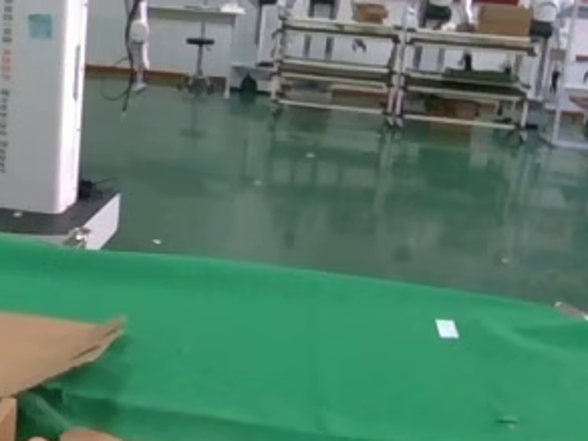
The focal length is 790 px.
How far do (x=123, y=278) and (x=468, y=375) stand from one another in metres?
0.32

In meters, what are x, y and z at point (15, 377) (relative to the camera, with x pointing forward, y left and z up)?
(0.480, 0.176, -0.100)

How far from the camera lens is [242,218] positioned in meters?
3.70

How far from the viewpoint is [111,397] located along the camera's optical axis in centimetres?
54.1

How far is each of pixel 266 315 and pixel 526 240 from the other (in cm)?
331.6

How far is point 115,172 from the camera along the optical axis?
420.2cm

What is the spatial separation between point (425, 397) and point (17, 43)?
216.8 cm

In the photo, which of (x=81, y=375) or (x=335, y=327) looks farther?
(x=335, y=327)

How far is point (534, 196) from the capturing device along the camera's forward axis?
4616 mm

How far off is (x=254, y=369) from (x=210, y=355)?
0.04 meters

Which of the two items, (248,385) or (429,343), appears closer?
(248,385)

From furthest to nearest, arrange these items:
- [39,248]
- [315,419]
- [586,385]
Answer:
[39,248] > [586,385] > [315,419]

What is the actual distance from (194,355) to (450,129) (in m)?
5.70

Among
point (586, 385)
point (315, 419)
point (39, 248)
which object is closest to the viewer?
point (315, 419)

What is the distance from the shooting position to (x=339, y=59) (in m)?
6.24

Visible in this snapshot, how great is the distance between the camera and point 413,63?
6128 millimetres

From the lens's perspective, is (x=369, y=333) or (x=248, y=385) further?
(x=369, y=333)

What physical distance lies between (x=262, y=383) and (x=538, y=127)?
19.788 ft

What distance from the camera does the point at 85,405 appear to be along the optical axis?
526mm

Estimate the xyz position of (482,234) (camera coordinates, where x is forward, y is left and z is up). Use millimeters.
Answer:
(3877, -864, -65)

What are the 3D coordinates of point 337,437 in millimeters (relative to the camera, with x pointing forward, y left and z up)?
(537, -27, -145)

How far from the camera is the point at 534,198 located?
4616mm

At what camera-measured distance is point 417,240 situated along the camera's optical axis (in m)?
3.68
